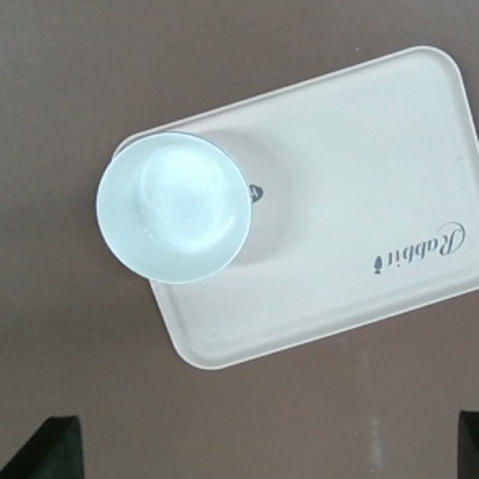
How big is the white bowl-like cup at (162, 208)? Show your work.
Actual span: about 11.8 cm
Endpoints: (97, 208), (250, 208)
Apparent span = 250 - 97 = 153 px
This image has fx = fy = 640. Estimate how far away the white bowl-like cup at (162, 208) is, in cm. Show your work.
Depth = focal length * actual span / apparent span = 640 * 11.8 / 153 = 49.4 cm
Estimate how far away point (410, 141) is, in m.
0.55
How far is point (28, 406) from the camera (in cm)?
57.8
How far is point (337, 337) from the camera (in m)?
0.58
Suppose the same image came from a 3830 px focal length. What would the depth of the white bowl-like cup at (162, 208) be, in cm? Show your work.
Depth = focal length * actual span / apparent span = 3830 * 11.8 / 153 = 295.4 cm
